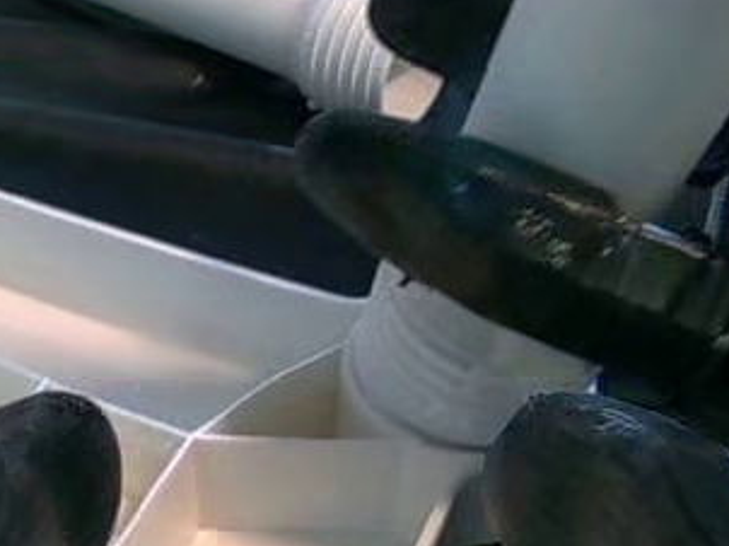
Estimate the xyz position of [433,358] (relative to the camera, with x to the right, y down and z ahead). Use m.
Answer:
(0.012, 0.016, 0.185)

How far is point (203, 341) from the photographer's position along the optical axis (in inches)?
9.36

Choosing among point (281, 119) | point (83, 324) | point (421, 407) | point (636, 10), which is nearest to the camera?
point (636, 10)

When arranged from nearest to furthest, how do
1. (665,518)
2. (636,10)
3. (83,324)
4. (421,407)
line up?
(665,518), (636,10), (421,407), (83,324)

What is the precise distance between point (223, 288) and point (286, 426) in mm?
38

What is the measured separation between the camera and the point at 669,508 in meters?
0.07

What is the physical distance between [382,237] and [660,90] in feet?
0.15

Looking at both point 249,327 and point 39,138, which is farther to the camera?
point 39,138

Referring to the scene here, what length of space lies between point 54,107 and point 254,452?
0.556ft

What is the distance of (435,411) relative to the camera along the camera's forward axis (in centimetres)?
18.7

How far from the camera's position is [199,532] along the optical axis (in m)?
0.19

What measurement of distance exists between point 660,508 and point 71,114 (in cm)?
26.7

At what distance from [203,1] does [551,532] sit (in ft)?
0.93

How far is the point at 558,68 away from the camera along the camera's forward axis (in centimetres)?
15.6

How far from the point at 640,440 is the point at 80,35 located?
1.031 feet

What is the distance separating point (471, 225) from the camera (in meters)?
0.16

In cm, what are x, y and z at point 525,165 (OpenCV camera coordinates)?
(2.5, -1.7, 16.1)

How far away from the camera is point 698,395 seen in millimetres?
165

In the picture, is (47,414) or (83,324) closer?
(47,414)

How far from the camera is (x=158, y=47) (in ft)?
1.16

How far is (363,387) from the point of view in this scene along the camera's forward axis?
0.646ft

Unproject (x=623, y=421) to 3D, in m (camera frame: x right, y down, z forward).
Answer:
(0.022, 0.013, 0.086)

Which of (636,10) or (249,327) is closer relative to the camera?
(636,10)
